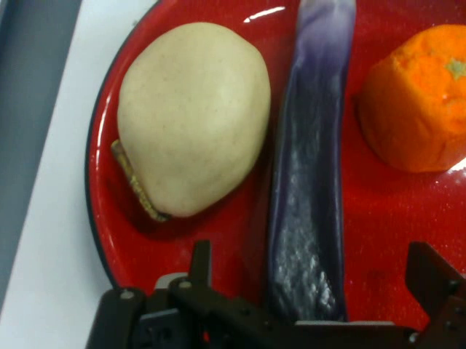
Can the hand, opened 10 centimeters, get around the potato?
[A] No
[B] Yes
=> B
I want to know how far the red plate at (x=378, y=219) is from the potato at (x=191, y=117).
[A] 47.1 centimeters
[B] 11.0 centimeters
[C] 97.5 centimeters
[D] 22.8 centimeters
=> B
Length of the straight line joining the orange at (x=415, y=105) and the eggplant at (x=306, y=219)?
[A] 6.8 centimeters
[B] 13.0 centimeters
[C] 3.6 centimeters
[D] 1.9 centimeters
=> A
